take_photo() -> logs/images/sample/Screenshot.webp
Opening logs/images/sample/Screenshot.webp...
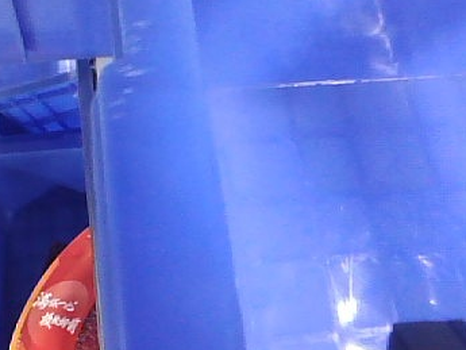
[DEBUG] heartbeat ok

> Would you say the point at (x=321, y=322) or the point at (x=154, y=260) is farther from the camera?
The point at (x=321, y=322)
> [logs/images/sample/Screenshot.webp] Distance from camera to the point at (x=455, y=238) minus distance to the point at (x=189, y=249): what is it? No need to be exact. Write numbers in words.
Nineteen centimetres
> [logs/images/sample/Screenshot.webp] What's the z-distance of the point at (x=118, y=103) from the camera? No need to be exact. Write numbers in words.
Fourteen centimetres
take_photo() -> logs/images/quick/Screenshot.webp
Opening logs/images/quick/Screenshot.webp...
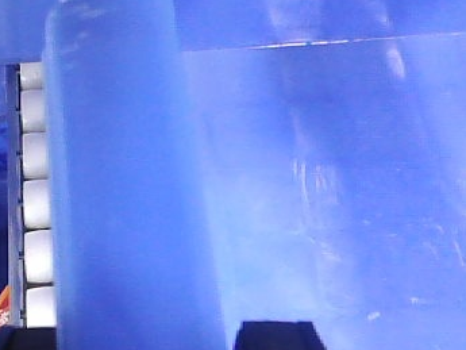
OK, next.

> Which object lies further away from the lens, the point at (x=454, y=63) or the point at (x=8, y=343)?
The point at (x=454, y=63)
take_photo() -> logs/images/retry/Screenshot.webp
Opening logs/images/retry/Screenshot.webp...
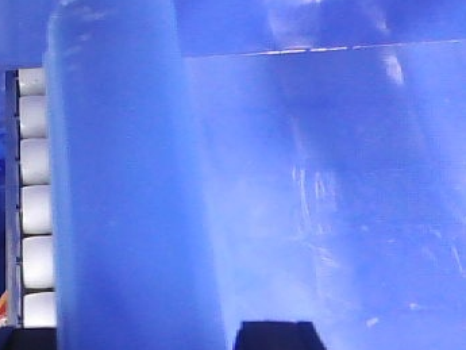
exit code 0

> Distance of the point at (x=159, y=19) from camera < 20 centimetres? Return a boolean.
True
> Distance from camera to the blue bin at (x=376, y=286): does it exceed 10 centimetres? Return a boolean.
True
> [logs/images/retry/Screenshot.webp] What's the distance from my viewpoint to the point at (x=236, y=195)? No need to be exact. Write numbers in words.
Twenty-nine centimetres
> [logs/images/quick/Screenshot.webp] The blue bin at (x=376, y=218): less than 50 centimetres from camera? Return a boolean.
True
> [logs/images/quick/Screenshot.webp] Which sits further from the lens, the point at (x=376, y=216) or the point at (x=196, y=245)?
The point at (x=376, y=216)
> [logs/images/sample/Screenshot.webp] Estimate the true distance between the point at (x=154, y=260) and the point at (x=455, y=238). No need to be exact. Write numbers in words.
Twenty-three centimetres
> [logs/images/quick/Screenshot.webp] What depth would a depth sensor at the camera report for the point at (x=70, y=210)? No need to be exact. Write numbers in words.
Ten centimetres
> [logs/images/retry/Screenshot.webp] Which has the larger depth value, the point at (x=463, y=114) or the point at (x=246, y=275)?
The point at (x=463, y=114)
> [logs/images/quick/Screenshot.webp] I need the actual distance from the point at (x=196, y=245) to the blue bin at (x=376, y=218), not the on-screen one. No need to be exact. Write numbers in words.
Twenty-one centimetres
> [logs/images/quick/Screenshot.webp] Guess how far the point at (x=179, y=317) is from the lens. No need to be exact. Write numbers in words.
Nine centimetres
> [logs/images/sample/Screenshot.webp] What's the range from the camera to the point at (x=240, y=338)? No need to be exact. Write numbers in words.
Twelve centimetres
